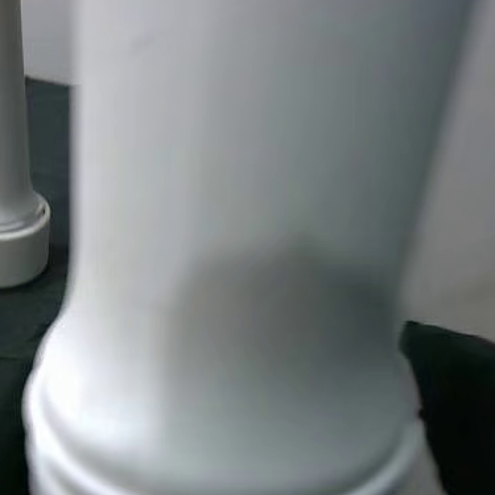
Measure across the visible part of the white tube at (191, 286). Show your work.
Real size ~ 3.8 cm
Endpoints: (73, 272), (395, 311)
Size in the image = sqrt((395 - 73)**2 + (311 - 272)**2) = 324 px
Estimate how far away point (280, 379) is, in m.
0.06
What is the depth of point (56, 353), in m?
0.07
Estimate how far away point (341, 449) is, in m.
0.06
